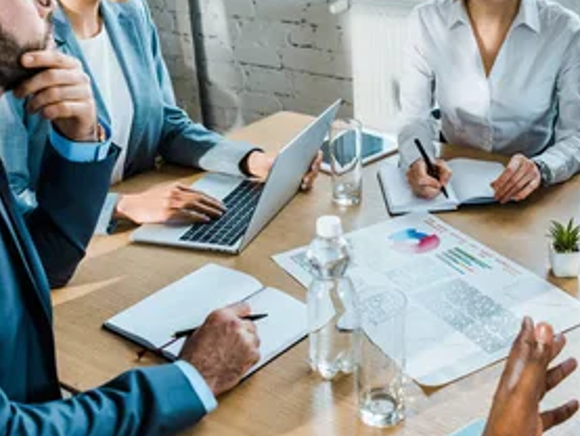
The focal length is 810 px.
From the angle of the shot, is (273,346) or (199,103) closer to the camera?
(273,346)

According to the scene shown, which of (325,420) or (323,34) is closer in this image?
(325,420)

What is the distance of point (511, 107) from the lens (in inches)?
84.5

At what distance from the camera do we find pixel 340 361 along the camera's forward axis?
1.18 metres

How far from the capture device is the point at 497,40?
2159 mm

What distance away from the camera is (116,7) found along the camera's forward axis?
208 cm

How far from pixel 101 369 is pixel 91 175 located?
0.38 meters

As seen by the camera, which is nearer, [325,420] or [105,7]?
[325,420]

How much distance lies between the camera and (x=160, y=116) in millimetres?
2055

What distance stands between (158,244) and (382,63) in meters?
1.83

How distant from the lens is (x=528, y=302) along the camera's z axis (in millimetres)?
1268

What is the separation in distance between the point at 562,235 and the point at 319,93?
2277 millimetres

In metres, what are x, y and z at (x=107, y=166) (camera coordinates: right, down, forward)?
(-0.32, -0.09, 1.49)

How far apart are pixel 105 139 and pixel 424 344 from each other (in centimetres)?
72

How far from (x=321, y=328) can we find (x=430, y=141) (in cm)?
95

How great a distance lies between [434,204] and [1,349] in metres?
0.87

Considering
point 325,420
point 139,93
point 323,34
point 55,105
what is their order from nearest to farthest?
point 325,420
point 55,105
point 139,93
point 323,34

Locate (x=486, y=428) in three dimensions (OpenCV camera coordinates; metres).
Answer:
(0.23, 0.24, 0.92)

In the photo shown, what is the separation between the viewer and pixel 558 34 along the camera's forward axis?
2071mm

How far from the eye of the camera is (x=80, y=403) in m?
1.08

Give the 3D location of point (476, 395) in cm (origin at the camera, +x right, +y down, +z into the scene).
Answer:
(25, 24, 108)

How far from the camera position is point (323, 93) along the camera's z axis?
3.48 meters

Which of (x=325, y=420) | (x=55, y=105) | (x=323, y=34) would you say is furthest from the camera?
(x=323, y=34)
